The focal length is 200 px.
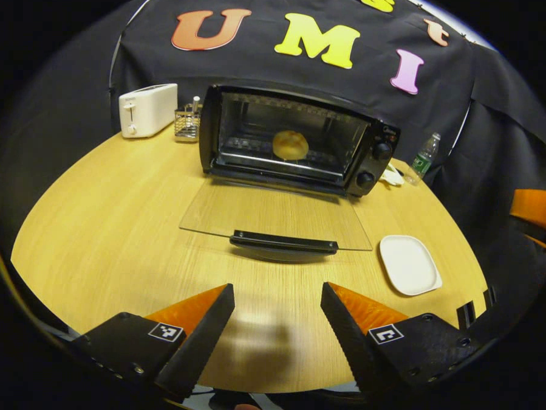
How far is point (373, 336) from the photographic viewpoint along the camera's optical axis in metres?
0.061

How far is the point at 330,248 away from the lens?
0.785 ft

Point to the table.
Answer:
(97, 238)

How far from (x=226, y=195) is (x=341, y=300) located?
268mm

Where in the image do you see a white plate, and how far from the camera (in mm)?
(410, 265), 263 mm

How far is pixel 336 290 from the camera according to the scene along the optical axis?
0.128 meters

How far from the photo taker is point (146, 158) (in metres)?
0.369

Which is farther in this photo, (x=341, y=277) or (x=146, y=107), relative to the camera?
(x=146, y=107)

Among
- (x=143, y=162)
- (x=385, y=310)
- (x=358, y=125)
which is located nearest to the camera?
(x=385, y=310)

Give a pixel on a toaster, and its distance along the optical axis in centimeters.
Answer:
[147, 109], 37.0 centimeters

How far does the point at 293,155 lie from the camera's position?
0.341m

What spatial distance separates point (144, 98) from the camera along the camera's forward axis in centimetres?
34.2

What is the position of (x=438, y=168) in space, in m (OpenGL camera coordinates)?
(0.884, 0.228, -0.745)

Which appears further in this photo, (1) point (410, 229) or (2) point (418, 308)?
(1) point (410, 229)

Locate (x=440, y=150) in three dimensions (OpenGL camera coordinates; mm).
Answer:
(831, 315, -665)

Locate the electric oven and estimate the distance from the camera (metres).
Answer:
[369,159], 0.307 metres

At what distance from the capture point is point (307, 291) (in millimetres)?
218

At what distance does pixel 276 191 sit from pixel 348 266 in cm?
19.4

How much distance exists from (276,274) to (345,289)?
11.8 centimetres

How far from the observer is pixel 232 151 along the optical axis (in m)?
0.349

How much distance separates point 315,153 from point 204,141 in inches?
9.23
